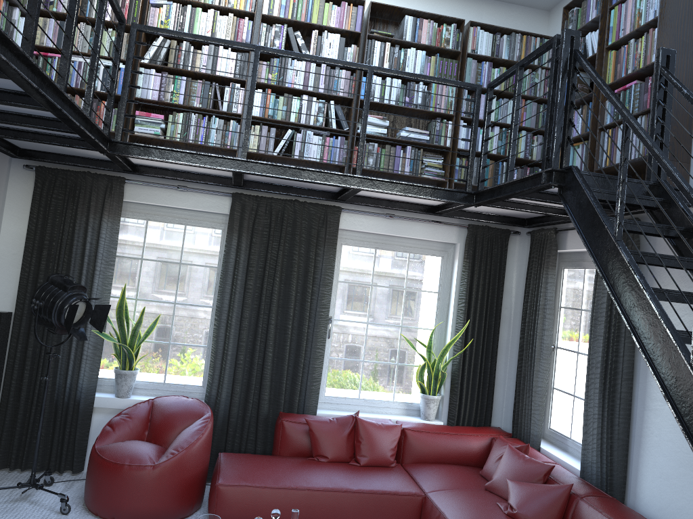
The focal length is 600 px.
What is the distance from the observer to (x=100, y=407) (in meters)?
4.80

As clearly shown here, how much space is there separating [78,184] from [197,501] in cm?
260

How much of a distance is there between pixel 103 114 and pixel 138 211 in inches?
33.5

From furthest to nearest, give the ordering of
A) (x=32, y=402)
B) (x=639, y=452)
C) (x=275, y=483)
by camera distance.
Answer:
(x=32, y=402)
(x=275, y=483)
(x=639, y=452)

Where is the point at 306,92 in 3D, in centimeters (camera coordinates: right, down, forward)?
(-34, -120, 504)

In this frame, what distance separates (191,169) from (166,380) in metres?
1.80

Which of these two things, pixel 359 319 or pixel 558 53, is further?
pixel 359 319

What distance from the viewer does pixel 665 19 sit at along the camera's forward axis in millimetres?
3647

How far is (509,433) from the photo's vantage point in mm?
5080

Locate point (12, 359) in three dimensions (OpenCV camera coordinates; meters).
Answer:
(-2.60, 0.96, 4.67)

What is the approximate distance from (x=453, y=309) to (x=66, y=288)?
10.4 ft

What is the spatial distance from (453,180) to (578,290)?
1.37 metres

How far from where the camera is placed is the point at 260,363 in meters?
5.01

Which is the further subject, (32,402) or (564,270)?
(564,270)

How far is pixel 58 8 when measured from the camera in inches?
185

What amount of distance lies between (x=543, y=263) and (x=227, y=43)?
305 cm

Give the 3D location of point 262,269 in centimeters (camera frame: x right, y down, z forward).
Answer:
(-71, 29, 505)

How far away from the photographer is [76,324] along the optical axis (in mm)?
4144

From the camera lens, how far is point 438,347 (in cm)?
550

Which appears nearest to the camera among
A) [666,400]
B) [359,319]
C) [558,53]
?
[666,400]

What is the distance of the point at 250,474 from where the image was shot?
162 inches

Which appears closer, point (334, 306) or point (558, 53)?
point (558, 53)

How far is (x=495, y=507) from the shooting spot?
389cm
